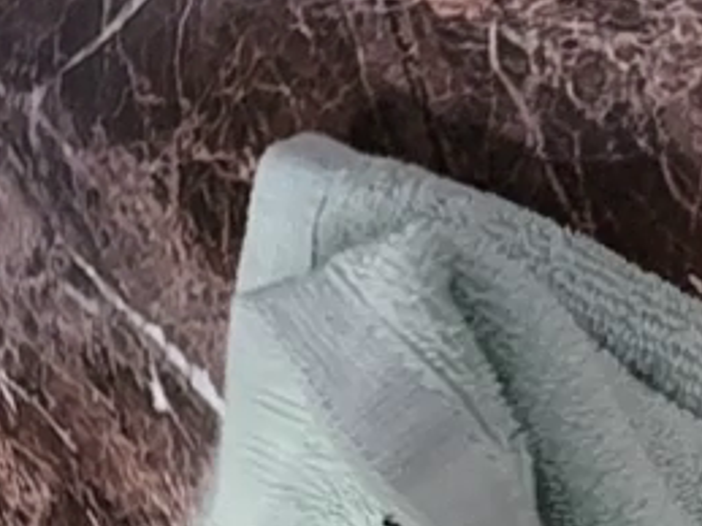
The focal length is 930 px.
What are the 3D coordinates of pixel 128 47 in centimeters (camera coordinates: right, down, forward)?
(-5.1, -5.0, 20.7)

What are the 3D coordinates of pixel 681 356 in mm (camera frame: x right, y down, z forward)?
(43, 12, 115)

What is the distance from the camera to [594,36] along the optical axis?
0.417 ft

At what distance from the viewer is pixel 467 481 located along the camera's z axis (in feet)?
0.34

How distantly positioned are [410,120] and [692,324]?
0.06m

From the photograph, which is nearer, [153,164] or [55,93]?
[153,164]

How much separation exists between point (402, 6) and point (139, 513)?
0.492 ft

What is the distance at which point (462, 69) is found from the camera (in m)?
0.14

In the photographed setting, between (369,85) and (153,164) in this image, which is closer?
(369,85)

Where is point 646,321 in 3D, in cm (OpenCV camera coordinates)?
(3.9, 0.8, 11.8)

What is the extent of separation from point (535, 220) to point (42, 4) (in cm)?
16.4

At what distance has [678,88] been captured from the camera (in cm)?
12.0

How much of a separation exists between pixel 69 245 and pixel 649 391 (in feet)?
0.56

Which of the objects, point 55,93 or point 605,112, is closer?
point 605,112

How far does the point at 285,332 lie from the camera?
122 millimetres

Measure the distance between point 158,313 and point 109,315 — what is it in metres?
0.02

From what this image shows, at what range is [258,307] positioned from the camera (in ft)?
0.42

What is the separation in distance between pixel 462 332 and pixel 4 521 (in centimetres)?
24.8

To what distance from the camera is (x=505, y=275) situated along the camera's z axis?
117 millimetres

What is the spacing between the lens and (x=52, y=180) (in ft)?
0.79

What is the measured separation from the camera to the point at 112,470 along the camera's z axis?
0.24 metres

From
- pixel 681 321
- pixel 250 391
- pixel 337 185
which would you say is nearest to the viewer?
pixel 681 321

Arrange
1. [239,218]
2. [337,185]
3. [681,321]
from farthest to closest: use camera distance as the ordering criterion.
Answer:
[239,218] > [337,185] > [681,321]
